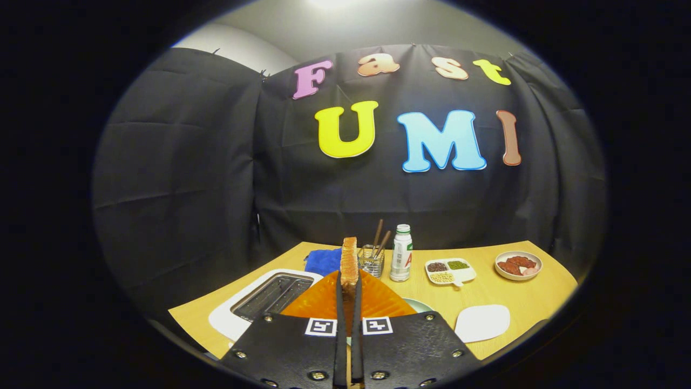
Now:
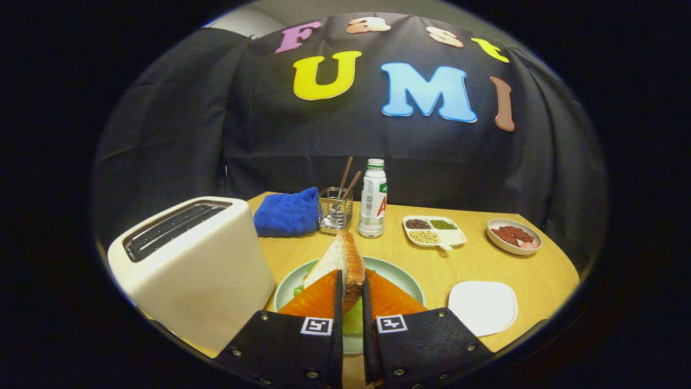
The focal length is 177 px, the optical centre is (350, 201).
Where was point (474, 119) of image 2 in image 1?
[483, 165]
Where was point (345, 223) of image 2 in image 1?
[379, 272]
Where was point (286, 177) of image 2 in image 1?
[321, 228]
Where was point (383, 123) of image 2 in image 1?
[404, 180]
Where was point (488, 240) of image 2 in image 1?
[495, 272]
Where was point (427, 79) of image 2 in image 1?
[440, 128]
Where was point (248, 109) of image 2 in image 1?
[277, 162]
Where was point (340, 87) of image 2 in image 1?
[364, 145]
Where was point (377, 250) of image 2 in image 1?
[405, 291]
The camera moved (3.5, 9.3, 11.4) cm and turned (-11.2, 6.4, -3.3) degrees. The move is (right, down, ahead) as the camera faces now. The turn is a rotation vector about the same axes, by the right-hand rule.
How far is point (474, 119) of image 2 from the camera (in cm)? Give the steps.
Same point in image 1: (483, 165)
Lens distortion: too large to triangulate
Depth by eye ~ 47.3 cm
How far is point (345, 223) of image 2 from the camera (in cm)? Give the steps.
Same point in image 1: (379, 272)
Lens distortion: too large to triangulate
Depth by eye ~ 43.2 cm
